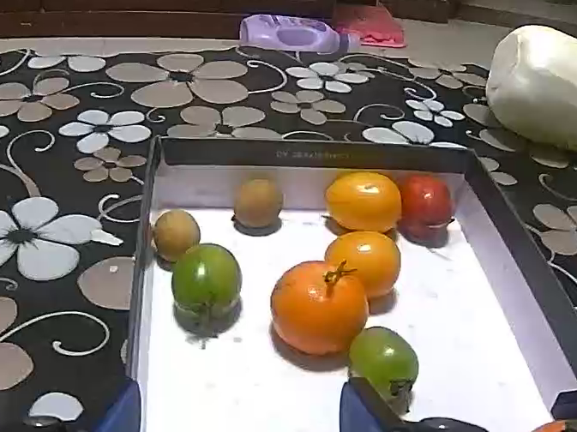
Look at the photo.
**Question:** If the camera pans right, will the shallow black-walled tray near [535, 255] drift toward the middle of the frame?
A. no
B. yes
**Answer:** B

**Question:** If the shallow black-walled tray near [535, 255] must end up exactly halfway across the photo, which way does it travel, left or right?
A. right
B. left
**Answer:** B

